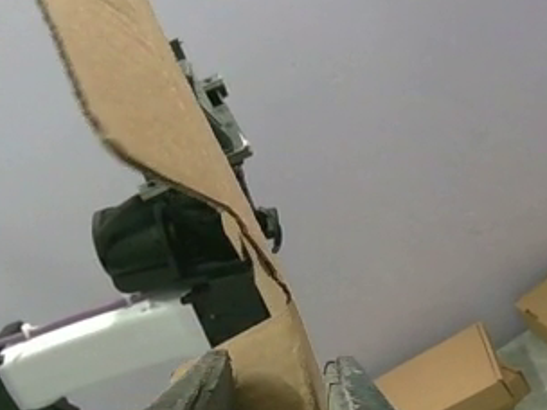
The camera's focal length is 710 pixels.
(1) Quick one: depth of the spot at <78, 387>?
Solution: approximately 591 mm
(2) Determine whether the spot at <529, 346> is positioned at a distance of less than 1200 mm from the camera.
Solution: yes
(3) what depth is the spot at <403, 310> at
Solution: approximately 935 mm
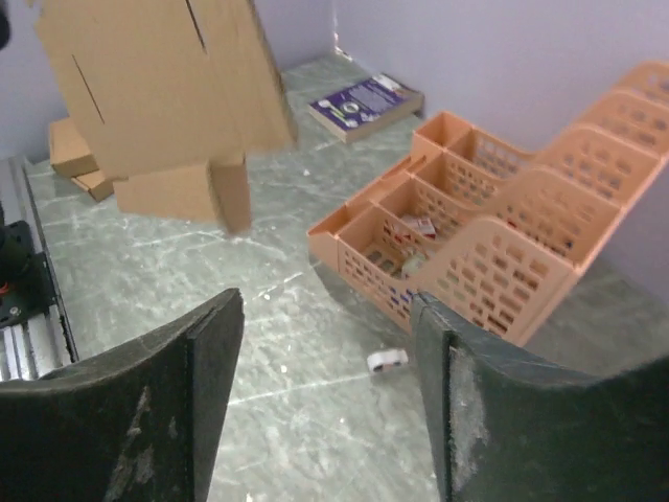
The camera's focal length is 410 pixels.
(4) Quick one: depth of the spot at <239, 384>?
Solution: approximately 122 mm
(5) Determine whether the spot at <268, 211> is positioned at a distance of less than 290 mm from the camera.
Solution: no
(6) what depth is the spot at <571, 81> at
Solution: approximately 563 mm
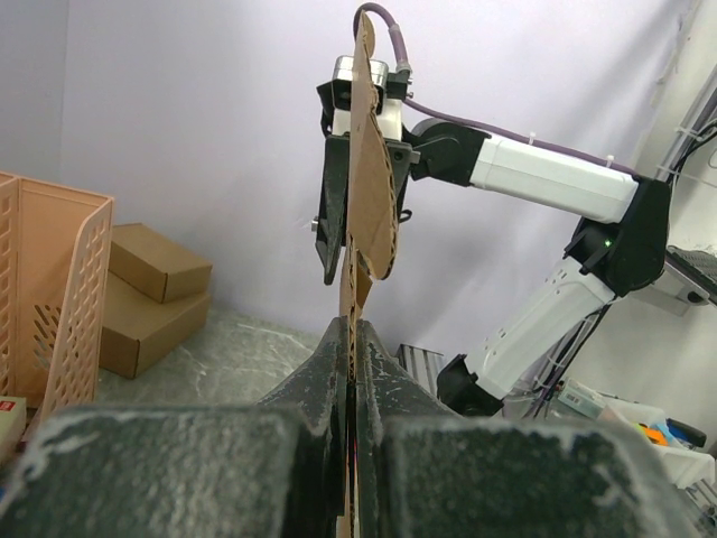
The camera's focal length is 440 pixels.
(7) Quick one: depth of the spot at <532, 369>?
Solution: approximately 912 mm
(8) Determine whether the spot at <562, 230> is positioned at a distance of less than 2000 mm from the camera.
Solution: yes
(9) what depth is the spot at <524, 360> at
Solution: approximately 548 mm
